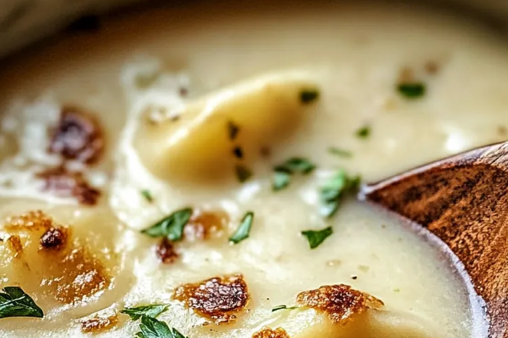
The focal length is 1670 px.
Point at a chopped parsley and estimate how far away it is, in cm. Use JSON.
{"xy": [170, 226], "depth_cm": 36.4}
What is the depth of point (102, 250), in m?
0.35
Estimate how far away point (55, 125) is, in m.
0.39
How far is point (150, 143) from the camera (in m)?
0.38
